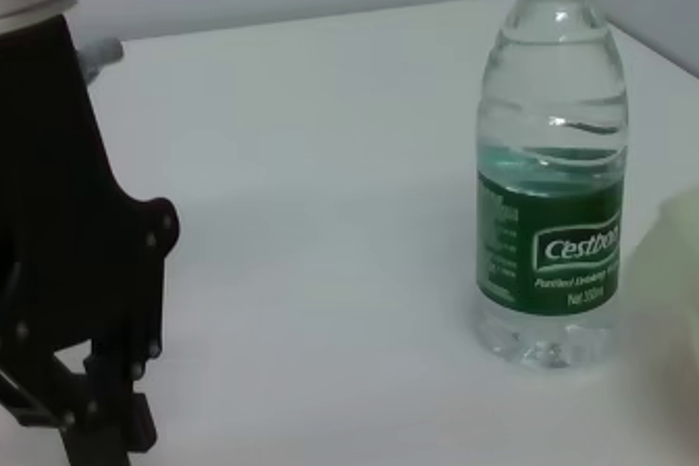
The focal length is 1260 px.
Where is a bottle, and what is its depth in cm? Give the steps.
Location: (554, 86)
Edges: (480, 142), (625, 148)
Apparent span = sqrt((625 - 480)^2 + (148 - 142)^2) = 145 px
Physical span: about 5.6 cm
Depth = focal length * physical span / apparent span = 1260 * 5.6 / 145 = 48.7 cm
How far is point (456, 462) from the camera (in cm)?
46.0
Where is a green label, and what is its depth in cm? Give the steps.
Location: (550, 250)
Edges: (479, 244), (618, 249)
Apparent span = sqrt((618 - 479)^2 + (249 - 244)^2) = 139 px
Physical span: about 5.5 cm
Depth = focal length * physical span / apparent span = 1260 * 5.5 / 139 = 49.9 cm
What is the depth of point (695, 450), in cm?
46.8
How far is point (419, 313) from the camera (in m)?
0.55
